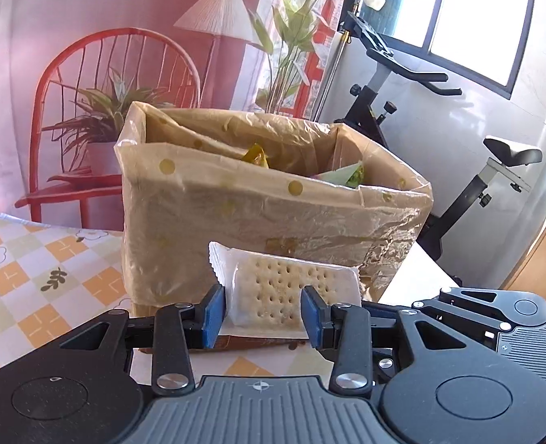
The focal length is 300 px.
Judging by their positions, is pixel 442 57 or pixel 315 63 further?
pixel 442 57

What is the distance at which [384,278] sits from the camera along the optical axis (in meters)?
0.333

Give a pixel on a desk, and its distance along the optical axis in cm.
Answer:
[24, 266], 32.3 cm

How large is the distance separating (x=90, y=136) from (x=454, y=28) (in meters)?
1.620

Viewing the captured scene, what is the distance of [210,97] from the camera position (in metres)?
0.718

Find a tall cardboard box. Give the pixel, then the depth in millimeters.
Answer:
(250, 226), 226 millimeters

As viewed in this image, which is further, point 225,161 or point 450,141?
point 450,141

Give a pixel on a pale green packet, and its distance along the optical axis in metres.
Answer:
(347, 175), 0.353 metres

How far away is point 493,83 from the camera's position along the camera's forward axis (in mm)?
1008

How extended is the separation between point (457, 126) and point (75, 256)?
1.427 meters

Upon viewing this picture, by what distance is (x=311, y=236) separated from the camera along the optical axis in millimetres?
250

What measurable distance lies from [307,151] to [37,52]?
1.670 ft

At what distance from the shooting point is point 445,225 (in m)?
1.042

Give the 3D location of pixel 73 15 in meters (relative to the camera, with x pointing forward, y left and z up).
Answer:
(0.360, 0.353, 0.373)

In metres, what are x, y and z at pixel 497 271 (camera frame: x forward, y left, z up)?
(1.073, -1.010, -0.220)

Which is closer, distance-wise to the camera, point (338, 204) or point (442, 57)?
point (338, 204)

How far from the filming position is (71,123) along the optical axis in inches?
19.14

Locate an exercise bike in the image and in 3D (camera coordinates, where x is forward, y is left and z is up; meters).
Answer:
(463, 201), at (0.974, -0.715, 0.075)

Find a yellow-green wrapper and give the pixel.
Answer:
[255, 155]

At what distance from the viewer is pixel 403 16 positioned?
127.1cm

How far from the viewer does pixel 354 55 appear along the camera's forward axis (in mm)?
1375

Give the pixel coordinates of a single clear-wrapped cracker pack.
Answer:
(287, 290)

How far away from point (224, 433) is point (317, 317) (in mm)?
69
